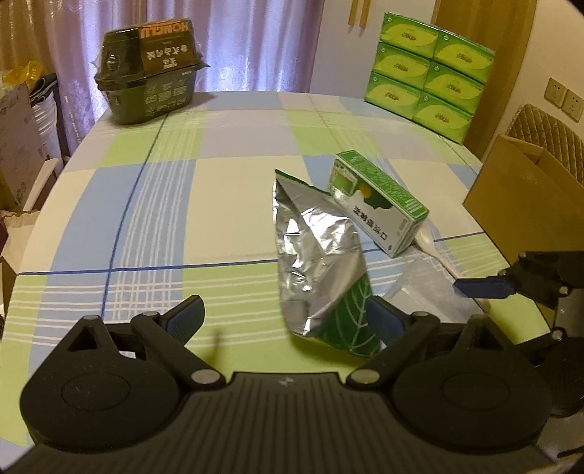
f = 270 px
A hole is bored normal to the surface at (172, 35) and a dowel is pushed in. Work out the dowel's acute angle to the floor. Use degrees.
7
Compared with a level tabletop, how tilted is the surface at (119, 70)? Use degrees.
80
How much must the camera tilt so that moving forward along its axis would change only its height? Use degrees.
43
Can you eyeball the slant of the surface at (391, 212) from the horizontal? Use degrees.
88
